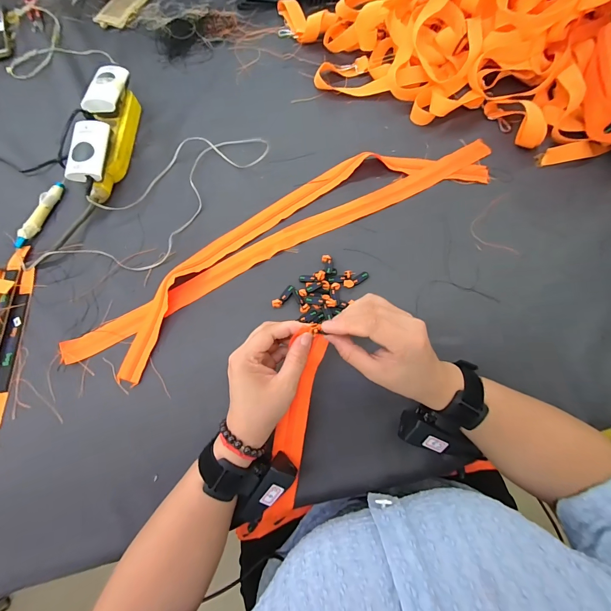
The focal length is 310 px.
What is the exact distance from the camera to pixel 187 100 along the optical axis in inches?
22.17

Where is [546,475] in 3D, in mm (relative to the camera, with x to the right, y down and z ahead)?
(244, 171, 317)

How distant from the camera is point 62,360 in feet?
1.365

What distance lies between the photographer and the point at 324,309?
0.422 m

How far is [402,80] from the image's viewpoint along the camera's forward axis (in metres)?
0.533

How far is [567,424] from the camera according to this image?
323 mm

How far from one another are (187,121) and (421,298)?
0.501m

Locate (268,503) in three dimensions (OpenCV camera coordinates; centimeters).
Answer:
(-3.8, 20.4, 32.2)

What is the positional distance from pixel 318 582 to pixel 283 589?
33mm

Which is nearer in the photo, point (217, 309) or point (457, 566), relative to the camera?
point (457, 566)

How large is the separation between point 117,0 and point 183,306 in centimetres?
69.4

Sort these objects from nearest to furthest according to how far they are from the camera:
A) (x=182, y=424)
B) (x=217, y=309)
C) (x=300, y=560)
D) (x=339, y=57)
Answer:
(x=300, y=560) → (x=182, y=424) → (x=217, y=309) → (x=339, y=57)

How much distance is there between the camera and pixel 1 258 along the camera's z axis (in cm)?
47.2

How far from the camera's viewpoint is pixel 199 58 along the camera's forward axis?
1.927 ft

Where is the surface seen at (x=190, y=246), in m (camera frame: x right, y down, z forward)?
(-0.176, -0.090, 0.477)

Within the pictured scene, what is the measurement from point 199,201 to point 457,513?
50.9 cm

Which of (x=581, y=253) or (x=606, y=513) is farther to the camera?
(x=581, y=253)

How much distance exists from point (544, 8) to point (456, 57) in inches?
4.85

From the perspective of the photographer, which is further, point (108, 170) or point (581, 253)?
point (108, 170)

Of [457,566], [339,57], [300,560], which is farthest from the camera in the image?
[339,57]

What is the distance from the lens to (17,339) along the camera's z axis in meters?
0.436

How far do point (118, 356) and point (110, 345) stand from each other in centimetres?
2.0

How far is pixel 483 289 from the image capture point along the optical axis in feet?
1.423
